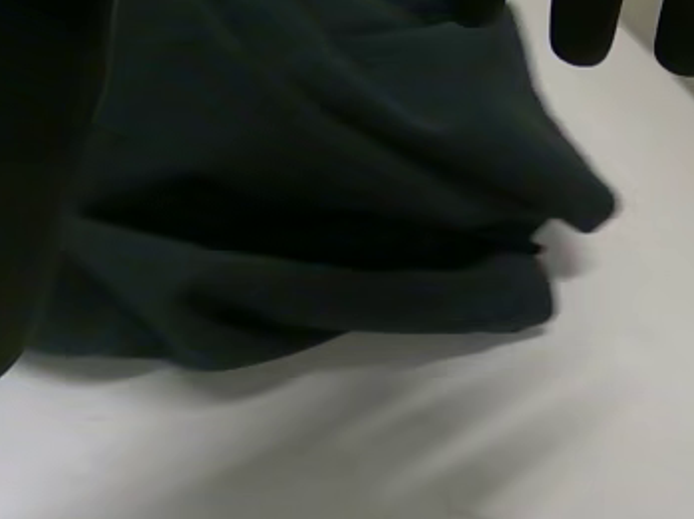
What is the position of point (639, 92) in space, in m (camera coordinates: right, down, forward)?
(0.240, -0.137, 0.634)

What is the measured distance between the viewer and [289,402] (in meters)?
0.27

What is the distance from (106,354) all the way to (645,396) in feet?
0.79

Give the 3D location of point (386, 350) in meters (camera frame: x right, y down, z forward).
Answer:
(0.016, 0.036, 0.303)

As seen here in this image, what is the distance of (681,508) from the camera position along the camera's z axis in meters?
0.31

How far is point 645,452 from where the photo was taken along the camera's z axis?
0.33 meters

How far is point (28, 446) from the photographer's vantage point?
0.22m

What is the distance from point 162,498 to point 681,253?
36.5 cm

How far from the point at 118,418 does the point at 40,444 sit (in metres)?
0.02

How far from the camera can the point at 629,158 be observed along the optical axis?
536 mm

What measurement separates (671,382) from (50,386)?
28.2cm

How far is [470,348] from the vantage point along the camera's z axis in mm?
324

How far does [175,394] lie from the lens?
250 millimetres

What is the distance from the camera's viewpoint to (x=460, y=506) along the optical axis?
0.26 metres

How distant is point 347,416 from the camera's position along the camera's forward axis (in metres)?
0.27

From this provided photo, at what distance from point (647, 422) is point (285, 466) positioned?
0.18 m

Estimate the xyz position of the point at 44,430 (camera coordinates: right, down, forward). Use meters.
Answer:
(-0.084, 0.048, 0.225)
